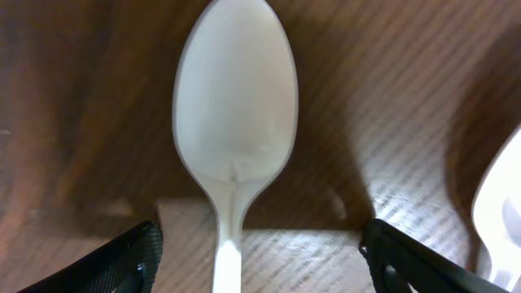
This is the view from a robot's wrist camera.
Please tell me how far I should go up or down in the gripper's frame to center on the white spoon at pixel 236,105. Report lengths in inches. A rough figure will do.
up 2 in
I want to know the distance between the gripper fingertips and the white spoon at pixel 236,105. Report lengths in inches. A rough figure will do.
roughly 2 in
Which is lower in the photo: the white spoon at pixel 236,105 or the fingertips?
the fingertips
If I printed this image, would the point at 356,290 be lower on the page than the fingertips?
yes
